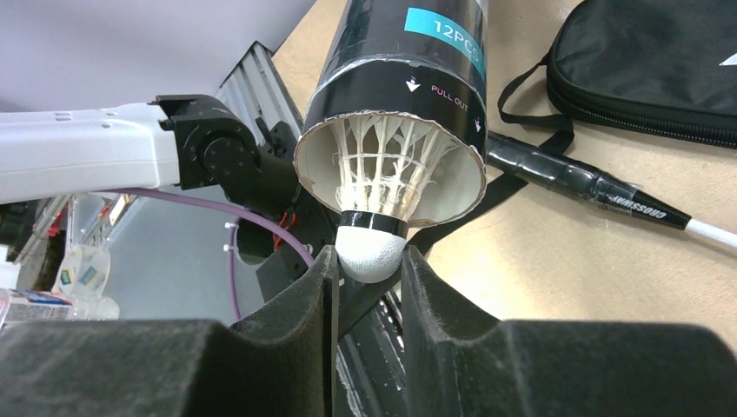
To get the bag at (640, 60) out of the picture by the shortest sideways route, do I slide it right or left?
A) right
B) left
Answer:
A
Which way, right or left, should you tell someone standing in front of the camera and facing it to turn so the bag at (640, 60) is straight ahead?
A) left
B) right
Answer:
A
